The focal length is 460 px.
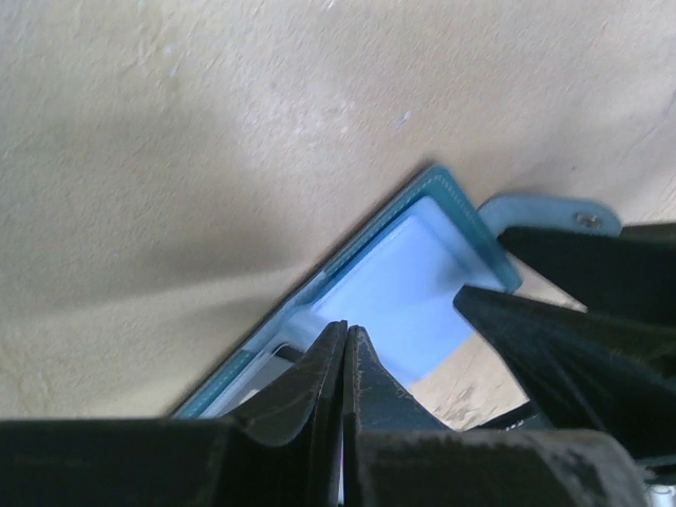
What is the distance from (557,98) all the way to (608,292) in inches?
3.24

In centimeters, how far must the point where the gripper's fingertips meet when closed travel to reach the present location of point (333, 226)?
3.9

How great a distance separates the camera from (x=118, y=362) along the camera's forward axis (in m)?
0.158

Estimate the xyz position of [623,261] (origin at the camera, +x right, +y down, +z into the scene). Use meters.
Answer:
(0.112, 0.003, 0.169)

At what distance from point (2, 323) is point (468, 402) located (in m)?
0.256

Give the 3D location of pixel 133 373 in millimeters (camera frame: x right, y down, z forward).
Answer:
(-71, 42, 164)

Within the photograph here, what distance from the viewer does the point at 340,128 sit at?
143 millimetres

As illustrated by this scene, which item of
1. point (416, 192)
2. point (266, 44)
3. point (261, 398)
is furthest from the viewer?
point (416, 192)

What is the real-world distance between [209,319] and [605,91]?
183 mm

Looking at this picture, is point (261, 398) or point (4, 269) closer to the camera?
point (261, 398)

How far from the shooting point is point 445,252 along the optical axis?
0.618 ft

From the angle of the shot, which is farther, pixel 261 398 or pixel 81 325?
pixel 81 325

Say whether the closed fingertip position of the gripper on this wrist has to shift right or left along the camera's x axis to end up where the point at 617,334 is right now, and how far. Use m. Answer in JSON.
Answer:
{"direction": "right", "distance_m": 0.082}

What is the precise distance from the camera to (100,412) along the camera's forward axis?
0.551 feet

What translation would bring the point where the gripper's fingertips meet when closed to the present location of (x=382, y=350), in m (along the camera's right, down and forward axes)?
(0.018, 0.020, 0.065)

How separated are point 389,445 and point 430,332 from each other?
19.4 cm

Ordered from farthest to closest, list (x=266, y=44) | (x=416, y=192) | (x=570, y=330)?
(x=416, y=192), (x=570, y=330), (x=266, y=44)

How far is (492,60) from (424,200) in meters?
0.053

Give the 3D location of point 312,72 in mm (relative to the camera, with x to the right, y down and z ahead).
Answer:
(-7, -51, 129)

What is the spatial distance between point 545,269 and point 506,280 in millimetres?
25

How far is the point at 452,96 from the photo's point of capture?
0.152 m

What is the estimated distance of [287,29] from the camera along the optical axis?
0.120 m

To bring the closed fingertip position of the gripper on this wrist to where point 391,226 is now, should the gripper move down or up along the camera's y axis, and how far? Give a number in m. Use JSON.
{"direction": "up", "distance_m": 0.036}

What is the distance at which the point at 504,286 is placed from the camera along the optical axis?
0.220 metres

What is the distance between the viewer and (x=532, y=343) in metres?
0.160

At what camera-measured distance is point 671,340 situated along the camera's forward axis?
12.1cm
